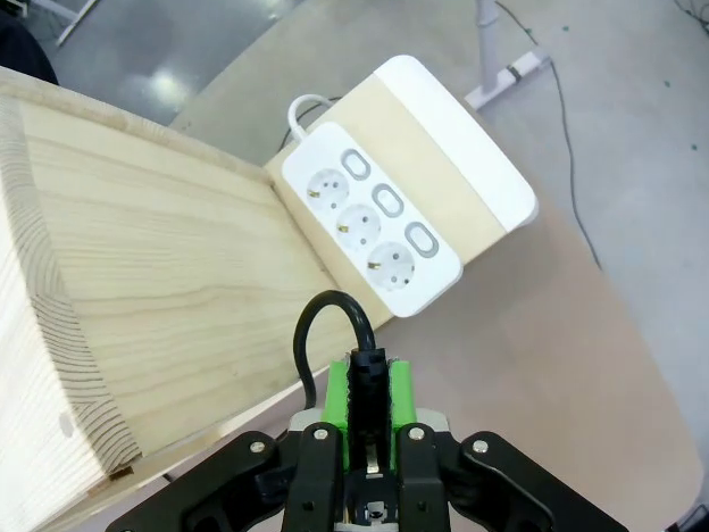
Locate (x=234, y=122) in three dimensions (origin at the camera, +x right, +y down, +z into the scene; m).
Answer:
(-0.514, -0.620, 1.644)

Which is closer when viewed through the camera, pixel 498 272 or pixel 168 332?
pixel 168 332

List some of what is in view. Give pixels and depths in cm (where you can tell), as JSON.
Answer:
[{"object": "power strip", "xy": [375, 219], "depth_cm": 32.9}, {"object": "cable", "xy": [301, 339]}]

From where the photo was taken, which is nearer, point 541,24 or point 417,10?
point 541,24

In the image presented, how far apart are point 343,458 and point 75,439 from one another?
0.267 ft

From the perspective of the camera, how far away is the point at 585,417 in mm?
351

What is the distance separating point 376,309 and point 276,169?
0.17 m

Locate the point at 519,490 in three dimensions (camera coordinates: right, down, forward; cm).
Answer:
(3.8, 5.1, 7.9)

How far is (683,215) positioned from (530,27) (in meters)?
0.85

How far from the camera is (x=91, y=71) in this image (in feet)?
6.56

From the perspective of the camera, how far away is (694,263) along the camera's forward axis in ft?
3.39

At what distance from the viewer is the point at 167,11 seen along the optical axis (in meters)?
1.83

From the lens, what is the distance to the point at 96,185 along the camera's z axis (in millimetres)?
169

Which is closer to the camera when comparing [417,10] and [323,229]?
[323,229]

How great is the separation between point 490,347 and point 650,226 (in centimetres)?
111.2

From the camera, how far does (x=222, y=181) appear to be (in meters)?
0.30

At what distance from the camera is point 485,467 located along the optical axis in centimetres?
8.7

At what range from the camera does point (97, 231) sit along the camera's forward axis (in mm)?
154
